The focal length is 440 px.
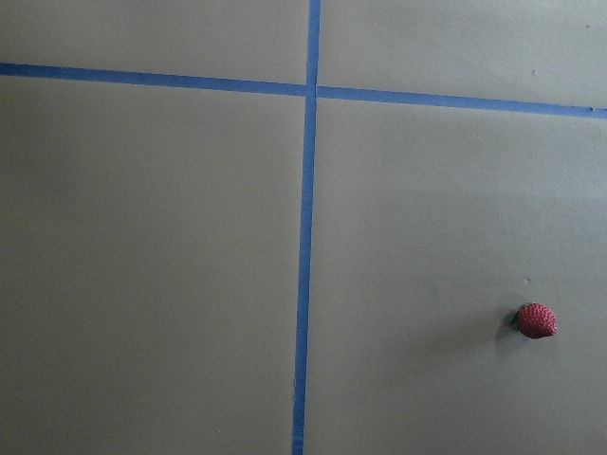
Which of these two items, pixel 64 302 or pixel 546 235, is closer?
pixel 64 302

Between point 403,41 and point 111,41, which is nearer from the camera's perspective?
point 111,41

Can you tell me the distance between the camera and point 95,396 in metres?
0.359

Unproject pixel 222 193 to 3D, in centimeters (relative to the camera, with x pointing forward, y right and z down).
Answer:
(37.2, -6.9, -3.1)

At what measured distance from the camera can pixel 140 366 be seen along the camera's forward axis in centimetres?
36.3

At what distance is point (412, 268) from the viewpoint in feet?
1.282

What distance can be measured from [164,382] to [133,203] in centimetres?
15.1

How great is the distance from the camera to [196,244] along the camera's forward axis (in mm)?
369

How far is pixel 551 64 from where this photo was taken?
1.335 ft

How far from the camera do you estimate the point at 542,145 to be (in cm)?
40.5

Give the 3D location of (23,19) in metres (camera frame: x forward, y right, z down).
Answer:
(0.354, -0.227, -0.171)

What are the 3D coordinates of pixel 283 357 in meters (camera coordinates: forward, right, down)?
(0.377, -0.018, 0.109)

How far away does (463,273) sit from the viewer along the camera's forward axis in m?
0.396

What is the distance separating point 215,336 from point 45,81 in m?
0.249

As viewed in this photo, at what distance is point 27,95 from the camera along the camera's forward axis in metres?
0.354

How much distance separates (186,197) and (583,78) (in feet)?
1.247

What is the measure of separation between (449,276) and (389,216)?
0.076m

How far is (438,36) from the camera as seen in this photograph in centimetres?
39.5

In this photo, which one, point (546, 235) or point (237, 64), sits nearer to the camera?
point (237, 64)

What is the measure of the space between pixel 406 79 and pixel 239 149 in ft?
0.526

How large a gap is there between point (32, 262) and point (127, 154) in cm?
11.5
